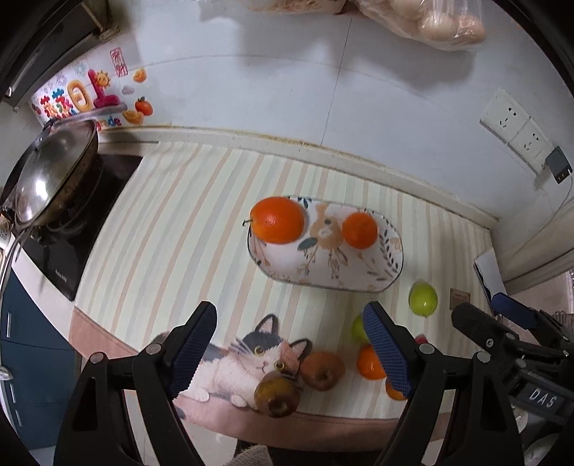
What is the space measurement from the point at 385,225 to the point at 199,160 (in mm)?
419

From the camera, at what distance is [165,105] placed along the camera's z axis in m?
0.38

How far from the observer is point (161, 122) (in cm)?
42.5

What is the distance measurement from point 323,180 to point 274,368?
36.8 centimetres

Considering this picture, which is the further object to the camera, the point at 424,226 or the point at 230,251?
the point at 424,226

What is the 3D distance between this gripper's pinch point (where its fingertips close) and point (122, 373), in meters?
0.10

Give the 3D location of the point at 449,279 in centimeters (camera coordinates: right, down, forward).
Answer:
(34.9, 7.9, 38.0)

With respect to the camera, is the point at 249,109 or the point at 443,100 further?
the point at 249,109

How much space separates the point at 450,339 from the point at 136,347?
1.965ft

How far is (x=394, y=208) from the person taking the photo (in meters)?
0.43

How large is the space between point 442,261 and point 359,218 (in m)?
0.24

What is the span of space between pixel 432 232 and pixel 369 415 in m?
0.40

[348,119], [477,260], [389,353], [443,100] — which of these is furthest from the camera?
[477,260]

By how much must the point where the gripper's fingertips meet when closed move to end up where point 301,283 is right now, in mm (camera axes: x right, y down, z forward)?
(20, 27, 200)

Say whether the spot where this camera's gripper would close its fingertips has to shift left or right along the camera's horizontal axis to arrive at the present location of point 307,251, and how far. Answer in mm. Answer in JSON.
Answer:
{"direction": "right", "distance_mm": 32}

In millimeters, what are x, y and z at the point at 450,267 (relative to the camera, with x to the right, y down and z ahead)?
(358, 53, 391)

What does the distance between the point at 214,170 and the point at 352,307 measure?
1.266 feet

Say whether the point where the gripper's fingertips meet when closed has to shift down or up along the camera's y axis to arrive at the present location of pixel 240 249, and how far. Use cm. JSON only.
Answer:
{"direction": "up", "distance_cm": 2.4}

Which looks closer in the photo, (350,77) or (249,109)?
(350,77)

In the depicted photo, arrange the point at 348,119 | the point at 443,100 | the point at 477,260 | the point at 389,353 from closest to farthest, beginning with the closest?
1. the point at 389,353
2. the point at 443,100
3. the point at 348,119
4. the point at 477,260

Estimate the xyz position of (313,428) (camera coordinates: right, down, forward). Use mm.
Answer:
(40, 299, 261)

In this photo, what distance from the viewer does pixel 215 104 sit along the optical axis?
14.55 inches

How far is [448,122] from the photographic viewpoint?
0.27 m

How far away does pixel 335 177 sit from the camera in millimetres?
453

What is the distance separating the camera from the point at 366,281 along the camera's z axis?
0.35 metres

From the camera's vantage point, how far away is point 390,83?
252 mm

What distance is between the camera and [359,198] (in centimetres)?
43.6
